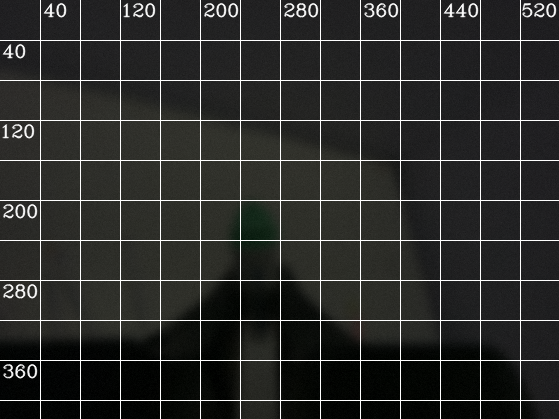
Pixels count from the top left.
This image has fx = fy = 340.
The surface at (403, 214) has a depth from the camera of 821mm.
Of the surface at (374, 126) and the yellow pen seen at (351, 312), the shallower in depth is the yellow pen seen at (351, 312).
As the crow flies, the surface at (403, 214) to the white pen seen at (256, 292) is 766mm.
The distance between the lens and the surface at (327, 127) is 700mm.
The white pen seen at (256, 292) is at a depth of 114mm.
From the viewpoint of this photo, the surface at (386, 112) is 681mm away.
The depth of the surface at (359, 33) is 484mm.
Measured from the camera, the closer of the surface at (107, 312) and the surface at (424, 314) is the surface at (107, 312).
